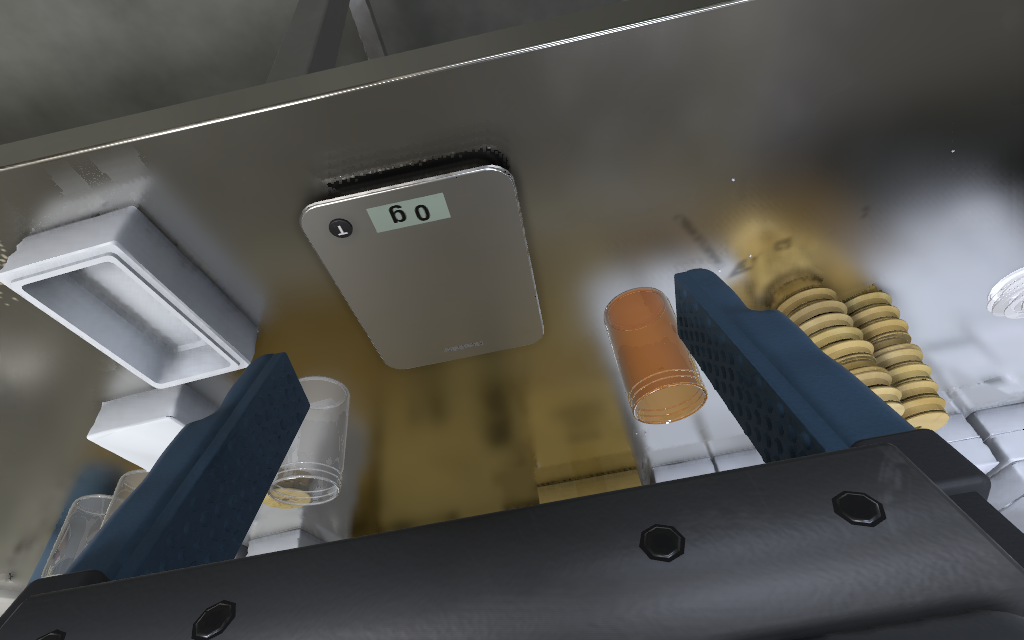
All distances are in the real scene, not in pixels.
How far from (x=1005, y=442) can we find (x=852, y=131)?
71.6cm

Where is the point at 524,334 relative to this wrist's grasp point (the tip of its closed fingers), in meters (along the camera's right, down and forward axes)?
(0.021, 0.008, 0.386)

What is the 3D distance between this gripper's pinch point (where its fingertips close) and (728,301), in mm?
66

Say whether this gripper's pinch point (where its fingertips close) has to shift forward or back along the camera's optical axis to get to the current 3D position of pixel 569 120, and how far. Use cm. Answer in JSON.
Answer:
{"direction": "forward", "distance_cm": 23.2}

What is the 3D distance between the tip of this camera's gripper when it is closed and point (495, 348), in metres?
0.399

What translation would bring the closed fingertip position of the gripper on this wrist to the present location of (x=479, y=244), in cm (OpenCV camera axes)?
(-1.9, -7.0, 28.8)

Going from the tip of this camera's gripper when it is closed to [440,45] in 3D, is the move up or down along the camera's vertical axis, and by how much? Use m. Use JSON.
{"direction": "up", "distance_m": 0.198}

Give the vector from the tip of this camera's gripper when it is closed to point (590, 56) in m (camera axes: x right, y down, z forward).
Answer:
(0.061, -0.182, 0.199)

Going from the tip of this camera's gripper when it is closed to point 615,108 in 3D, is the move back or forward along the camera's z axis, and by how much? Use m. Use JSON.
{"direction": "forward", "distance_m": 0.229}

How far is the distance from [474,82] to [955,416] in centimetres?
94.4

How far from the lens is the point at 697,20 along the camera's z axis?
34.2cm

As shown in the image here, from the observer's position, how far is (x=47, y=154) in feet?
1.189

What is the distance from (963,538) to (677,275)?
0.323 feet

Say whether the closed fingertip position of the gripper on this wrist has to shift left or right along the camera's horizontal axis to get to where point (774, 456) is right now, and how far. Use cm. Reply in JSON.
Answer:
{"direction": "right", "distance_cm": 5.7}

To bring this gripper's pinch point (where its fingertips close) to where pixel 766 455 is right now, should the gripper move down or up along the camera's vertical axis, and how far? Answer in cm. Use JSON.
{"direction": "down", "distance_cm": 2.0}

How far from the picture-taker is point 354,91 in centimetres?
35.1

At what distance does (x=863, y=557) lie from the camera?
51 millimetres

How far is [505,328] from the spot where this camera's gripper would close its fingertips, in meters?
0.375

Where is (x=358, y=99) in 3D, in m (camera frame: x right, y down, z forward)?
(-0.103, -0.149, 0.355)

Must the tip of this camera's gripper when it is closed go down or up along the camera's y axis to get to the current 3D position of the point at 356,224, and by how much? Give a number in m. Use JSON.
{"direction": "up", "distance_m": 0.081}
